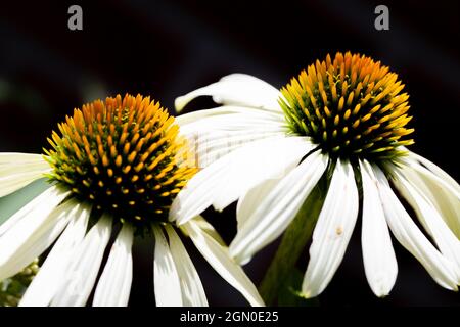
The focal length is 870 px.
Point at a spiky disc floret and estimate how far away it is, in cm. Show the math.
Position in the image: (122, 158)
Edge pixels: (53, 132), (185, 183)
Size in the image = √((185 - 53)² + (183 - 132)²) = 142 px
Real size ≈ 3.3 cm
Distance from the camera = focal length · real size / size in the image = 870 · 3.3 / 142 = 20.2 cm
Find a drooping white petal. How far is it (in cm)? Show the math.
Position in the image: (236, 175)
Edge pixels: (170, 212), (307, 139)
Size in the image = √((307 - 170)² + (212 - 139)²) = 155 px
Real size ≈ 3.4 cm
Distance from the camera = focal length · real size / size in the image = 870 · 3.4 / 155 = 19.1 cm
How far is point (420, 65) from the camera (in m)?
0.278
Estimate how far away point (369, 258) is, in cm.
18.4
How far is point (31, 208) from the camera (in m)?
0.195
